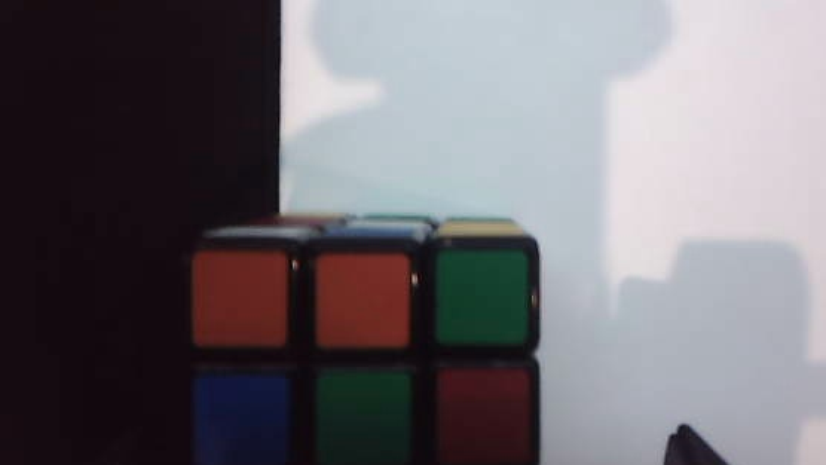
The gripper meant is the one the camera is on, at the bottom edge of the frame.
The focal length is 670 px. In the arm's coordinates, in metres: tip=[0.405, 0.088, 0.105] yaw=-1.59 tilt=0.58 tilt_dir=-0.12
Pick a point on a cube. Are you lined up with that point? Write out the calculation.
Cube: at (364, 403)
Spot straight below the gripper: (424, 421)
Offset right in the picture ≈ -0.010 m
Offset up in the picture ≈ 0.003 m
Picture right, in the arm's axes = (cos(yaw), sin(yaw)) = (cos(-1.59), sin(-1.59)) = (-0.019, -1.000)
Picture up, in the arm's axes = (-sin(yaw), cos(yaw)) = (1.000, -0.019)
Move = offset right × picture right + offset up × picture up = -0.010 × (-0.019, -1.000) + 0.003 × (1.000, -0.019) = (0.003, 0.010) m
New position = tip + move = (0.405, 0.088) + (0.003, 0.010) = (0.408, 0.098) m
Distance to move = √(0.003² + 0.010²) = 0.010 m
Lined up (within 0.02 m)? 0.010 < 0.02, so yes
